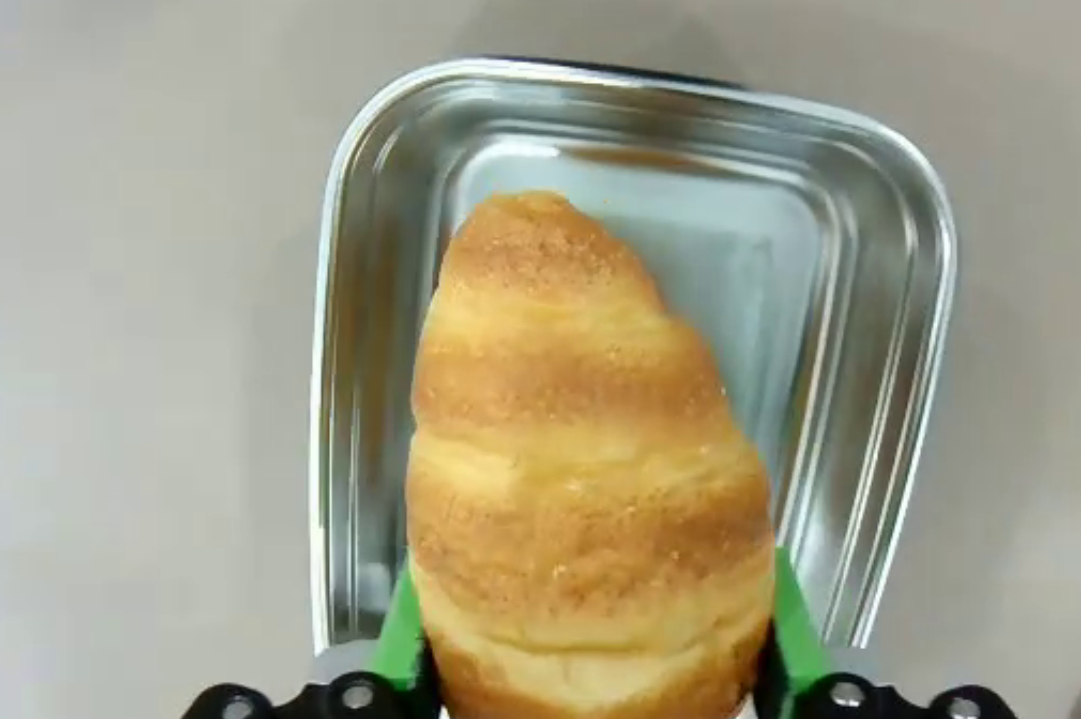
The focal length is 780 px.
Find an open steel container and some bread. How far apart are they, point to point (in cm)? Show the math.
Open steel container: at (861, 298), depth ≈ 18.6 cm
Bread: at (587, 512), depth ≈ 9.9 cm
Offset across the image ≈ 7.5 cm
Depth offset = 18.6 − 9.9 = 8.7 cm
Total distance = √(offset across the image² + depth offset²) = √(7.5² + 8.7²) = 11.5 cm
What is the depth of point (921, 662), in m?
0.23
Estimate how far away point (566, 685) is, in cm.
10.2
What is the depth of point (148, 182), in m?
0.20
